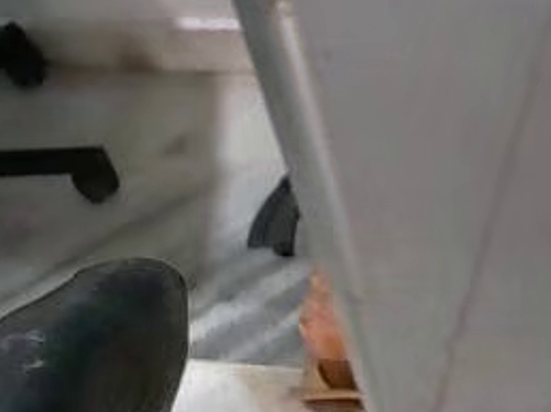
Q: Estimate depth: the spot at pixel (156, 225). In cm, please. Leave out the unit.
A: 113.2
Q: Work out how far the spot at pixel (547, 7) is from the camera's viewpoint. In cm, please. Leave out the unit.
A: 30.1
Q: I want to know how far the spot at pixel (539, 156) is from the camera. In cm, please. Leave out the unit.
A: 34.8
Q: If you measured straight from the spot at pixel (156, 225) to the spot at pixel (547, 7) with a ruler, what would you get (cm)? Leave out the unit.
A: 87.1
